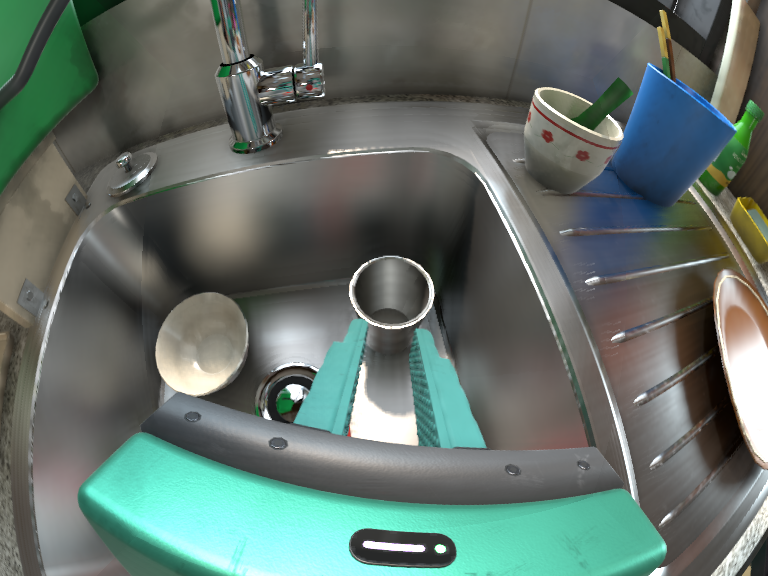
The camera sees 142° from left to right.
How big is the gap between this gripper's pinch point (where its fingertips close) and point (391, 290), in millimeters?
125

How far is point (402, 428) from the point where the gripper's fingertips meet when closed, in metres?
0.135

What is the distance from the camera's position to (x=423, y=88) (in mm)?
307

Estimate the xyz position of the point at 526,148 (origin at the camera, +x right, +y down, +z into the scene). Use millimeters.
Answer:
(121, -119, 225)

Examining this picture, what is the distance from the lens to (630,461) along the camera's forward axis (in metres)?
0.119

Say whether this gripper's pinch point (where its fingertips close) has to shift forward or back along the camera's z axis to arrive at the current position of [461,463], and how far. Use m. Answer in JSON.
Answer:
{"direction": "back", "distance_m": 0.139}

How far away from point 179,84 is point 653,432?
518mm

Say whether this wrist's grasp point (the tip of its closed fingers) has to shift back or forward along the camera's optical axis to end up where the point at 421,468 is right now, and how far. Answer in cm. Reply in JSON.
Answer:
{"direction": "back", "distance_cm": 14.2}

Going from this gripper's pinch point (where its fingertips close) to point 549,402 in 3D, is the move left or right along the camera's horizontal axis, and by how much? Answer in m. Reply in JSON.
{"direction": "right", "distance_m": 0.100}

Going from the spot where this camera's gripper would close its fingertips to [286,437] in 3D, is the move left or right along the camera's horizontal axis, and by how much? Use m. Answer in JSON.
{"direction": "left", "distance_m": 0.027}

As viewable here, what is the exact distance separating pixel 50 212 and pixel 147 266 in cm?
13.5

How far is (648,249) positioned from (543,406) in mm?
180

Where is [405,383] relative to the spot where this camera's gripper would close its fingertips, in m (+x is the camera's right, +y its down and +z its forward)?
(0.019, 0.065, 0.107)

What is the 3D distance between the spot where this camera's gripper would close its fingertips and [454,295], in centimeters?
12.9

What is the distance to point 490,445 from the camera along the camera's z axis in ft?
0.798

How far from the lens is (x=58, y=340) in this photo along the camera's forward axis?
153mm

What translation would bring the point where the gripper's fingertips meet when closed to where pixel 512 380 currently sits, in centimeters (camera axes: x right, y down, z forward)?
(9.2, 3.3, 0.3)

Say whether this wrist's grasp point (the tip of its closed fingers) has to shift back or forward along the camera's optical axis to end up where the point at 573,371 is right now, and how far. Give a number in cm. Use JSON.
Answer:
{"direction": "back", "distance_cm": 5.9}

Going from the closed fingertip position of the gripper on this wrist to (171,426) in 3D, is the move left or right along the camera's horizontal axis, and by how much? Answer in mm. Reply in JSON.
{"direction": "left", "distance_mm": 55}

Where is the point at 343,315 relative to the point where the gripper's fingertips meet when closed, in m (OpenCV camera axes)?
(-0.050, -0.004, 0.146)
